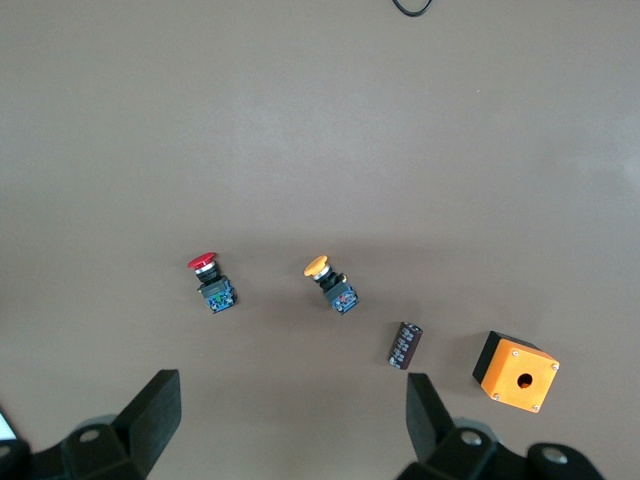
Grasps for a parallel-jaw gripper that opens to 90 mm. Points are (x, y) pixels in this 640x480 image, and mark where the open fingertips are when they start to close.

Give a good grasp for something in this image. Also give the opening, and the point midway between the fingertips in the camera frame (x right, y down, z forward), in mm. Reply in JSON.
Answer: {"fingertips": [[194, 289], [233, 271]], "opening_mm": 61, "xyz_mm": [-152, 55, 541]}

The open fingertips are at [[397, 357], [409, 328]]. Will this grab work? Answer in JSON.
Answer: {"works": false, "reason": "too_narrow"}

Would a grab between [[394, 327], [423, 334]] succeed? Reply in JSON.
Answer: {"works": true}

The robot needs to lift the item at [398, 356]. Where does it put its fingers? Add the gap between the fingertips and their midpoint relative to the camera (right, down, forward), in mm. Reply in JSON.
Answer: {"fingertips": [[387, 335], [421, 348]], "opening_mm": 54, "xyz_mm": [119, 146, 560]}

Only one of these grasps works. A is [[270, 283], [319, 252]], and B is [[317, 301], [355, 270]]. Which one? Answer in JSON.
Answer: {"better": "B", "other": "finger_hits_object"}

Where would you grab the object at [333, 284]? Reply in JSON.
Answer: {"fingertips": [[316, 295], [349, 268]]}

